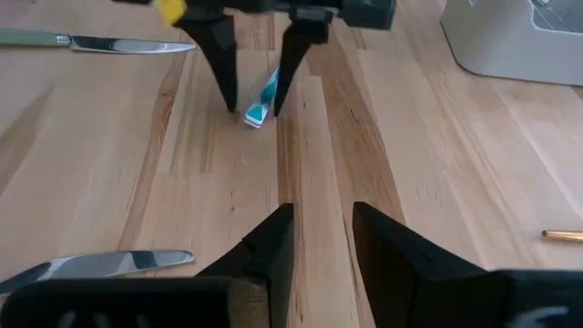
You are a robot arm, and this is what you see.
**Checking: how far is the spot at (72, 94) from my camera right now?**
9.8 in

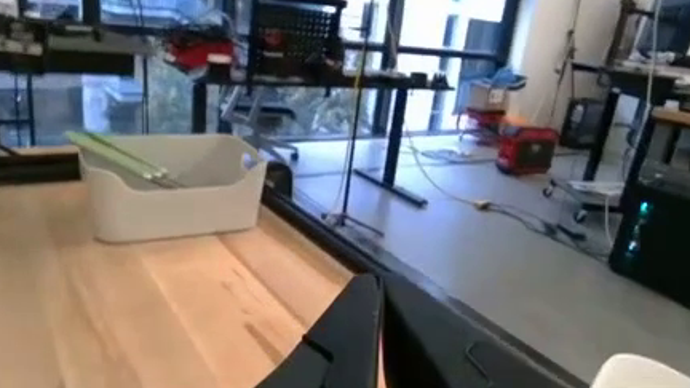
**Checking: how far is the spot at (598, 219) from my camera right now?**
139.9 in

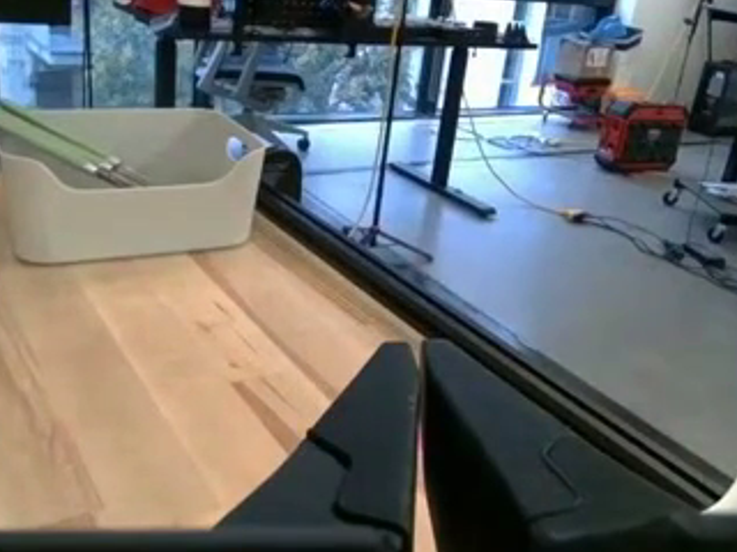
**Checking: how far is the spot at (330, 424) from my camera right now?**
3.1 in

